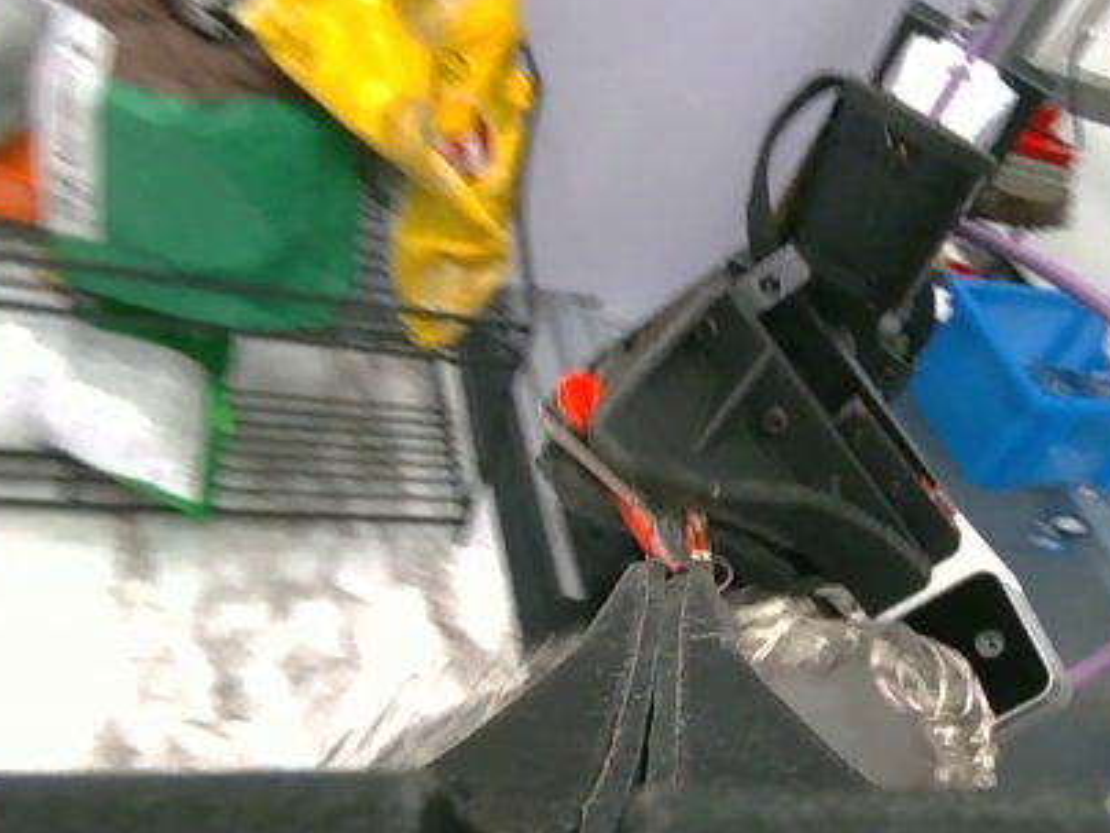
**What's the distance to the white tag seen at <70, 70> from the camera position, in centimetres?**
Its depth is about 41.3 centimetres.

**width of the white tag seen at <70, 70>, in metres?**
About 0.026 metres, judging by the image.

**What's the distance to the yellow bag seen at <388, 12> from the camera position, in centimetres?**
It's roughly 46.6 centimetres from the lens.

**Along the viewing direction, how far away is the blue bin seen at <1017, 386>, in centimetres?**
Estimated at 84.7 centimetres.

